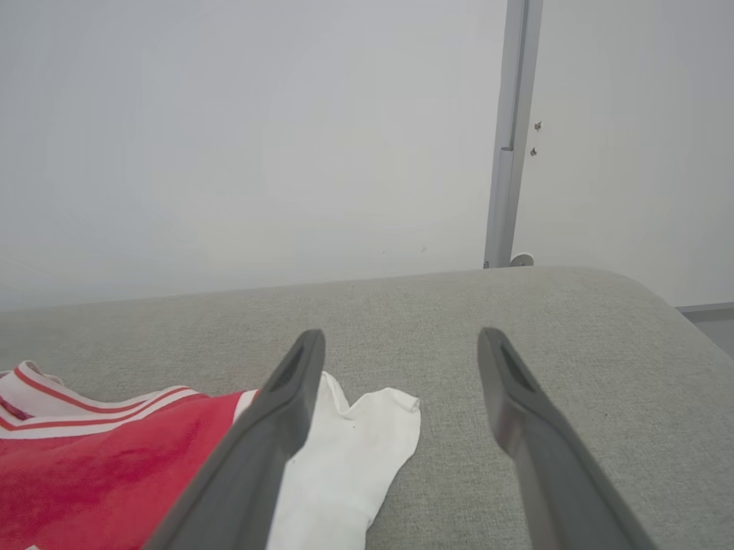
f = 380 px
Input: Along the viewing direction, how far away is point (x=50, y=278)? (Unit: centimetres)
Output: Close to 59.1cm.
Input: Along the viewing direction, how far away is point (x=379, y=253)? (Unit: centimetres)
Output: Close to 61.1cm.
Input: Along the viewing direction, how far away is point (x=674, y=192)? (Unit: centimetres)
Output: Close to 65.0cm.
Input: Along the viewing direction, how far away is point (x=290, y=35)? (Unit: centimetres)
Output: Close to 45.1cm.
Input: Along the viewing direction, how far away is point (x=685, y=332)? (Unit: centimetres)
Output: Close to 33.5cm.
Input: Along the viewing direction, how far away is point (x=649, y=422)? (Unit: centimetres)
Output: Close to 24.9cm.
